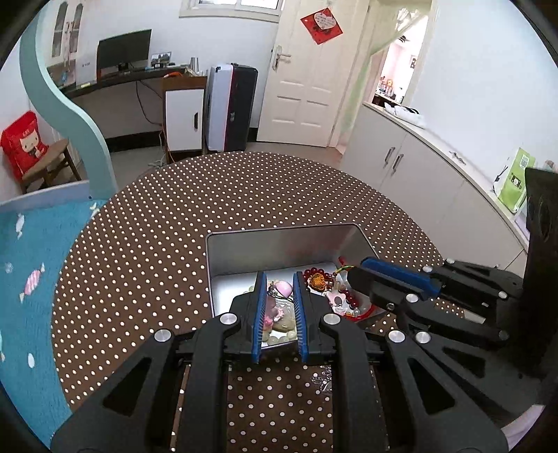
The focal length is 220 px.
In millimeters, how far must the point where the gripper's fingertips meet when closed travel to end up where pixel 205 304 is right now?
97

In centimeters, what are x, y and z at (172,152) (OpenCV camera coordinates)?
(-78.7, -53.3, 137.3)

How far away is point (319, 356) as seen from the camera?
0.063 metres

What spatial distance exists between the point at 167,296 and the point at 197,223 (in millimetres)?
102

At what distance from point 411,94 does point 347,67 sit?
0.837m

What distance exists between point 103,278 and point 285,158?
37.2cm

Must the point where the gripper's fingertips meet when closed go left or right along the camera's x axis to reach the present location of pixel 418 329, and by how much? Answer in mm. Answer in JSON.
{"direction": "right", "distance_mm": 63}

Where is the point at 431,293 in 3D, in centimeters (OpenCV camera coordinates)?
(9.0, 4.1, 9.8)

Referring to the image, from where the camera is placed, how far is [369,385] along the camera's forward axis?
4.4 cm

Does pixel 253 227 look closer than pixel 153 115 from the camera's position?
Yes

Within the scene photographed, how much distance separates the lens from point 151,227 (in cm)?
23.2

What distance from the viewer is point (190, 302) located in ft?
0.597

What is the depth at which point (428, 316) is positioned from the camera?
76mm

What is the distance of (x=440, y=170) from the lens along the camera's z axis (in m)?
0.702

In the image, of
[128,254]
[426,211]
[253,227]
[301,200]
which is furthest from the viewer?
[426,211]

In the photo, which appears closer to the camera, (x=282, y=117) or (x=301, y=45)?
(x=301, y=45)

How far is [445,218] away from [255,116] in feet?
6.144

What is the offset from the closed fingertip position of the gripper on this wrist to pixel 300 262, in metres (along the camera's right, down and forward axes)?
(0.023, 0.006, 0.097)

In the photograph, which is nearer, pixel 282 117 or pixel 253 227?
pixel 253 227

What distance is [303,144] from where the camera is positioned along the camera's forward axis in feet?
7.256

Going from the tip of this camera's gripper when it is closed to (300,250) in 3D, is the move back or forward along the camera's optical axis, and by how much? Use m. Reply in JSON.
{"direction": "forward", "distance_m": 0.079}

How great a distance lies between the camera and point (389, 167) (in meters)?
0.988

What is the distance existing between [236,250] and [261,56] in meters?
2.032

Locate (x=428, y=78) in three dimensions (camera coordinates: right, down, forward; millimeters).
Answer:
(1036, -1018, 956)

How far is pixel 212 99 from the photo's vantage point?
51.79 inches

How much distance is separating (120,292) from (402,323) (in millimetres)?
236

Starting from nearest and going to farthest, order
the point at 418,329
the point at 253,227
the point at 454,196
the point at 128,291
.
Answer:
1. the point at 418,329
2. the point at 128,291
3. the point at 253,227
4. the point at 454,196
